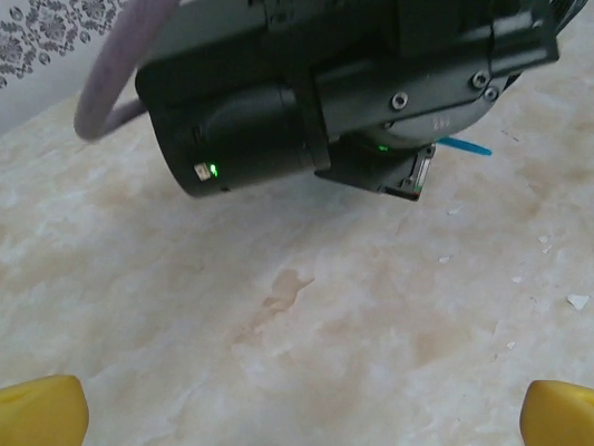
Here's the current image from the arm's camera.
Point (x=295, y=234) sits 15in from the camera.
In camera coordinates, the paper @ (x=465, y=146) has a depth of 14in.
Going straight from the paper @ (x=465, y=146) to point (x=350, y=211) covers 4in.
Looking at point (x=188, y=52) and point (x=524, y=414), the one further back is point (x=188, y=52).
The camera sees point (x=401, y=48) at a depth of 5in.
